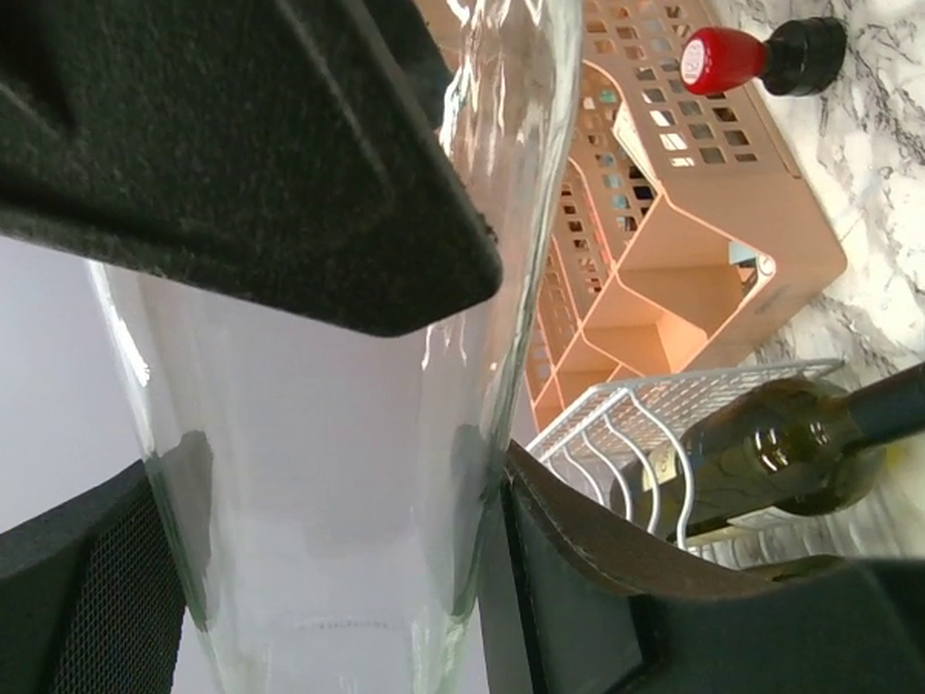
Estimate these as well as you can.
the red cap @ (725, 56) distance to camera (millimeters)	358
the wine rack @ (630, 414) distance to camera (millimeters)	395
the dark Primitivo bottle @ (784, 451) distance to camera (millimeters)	339
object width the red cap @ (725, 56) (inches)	1.7
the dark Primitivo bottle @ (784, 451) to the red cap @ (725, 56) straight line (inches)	8.4
